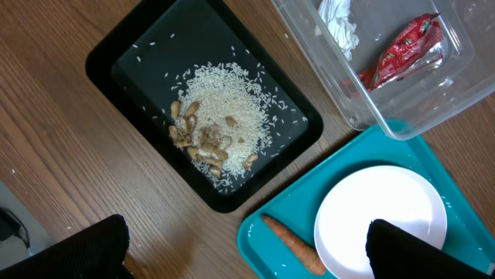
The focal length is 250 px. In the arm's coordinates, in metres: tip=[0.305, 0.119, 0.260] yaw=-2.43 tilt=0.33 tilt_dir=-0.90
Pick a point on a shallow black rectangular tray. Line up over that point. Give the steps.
Shallow black rectangular tray: pixel (112, 57)
Where the gripper would land: (245, 141)
Offset right in the picture ~ -0.181 m
Offset up in the picture ~ 0.112 m
Picture right, in the arm's axes = (cos(yaw), sin(yaw)) = (cos(-2.43), sin(-2.43)) = (-0.757, -0.653)
Picture up, in the arm's axes = (-sin(yaw), cos(yaw)) = (0.653, -0.757)
Move = offset right * picture right + offset up * picture up = -0.181 * (-0.757, -0.653) + 0.112 * (0.653, -0.757) = (0.210, 0.033) m
New position = tip + move = (0.305, 0.119) + (0.210, 0.033) = (0.515, 0.152) m
Length of the move = sqrt(0.210**2 + 0.033**2) = 0.213 m
Lined up already (within 0.02 m)? 0.213 >= 0.02, so no
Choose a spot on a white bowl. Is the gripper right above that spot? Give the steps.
White bowl: pixel (385, 193)
Where the gripper would land: (245, 141)
Offset right in the picture ~ 0.200 m
Offset up in the picture ~ -0.072 m
Picture right, in the arm's axes = (cos(yaw), sin(yaw)) = (cos(-2.43), sin(-2.43)) = (-0.757, -0.653)
Picture up, in the arm's axes = (-sin(yaw), cos(yaw)) = (0.653, -0.757)
Move = offset right * picture right + offset up * picture up = 0.200 * (-0.757, -0.653) + (-0.072) * (0.653, -0.757) = (-0.198, -0.076) m
New position = tip + move = (0.305, 0.119) + (-0.198, -0.076) = (0.107, 0.043) m
Length of the move = sqrt((-0.198)**2 + (-0.076)**2) = 0.212 m
Lined up (within 0.02 m)? 0.212 >= 0.02, so no
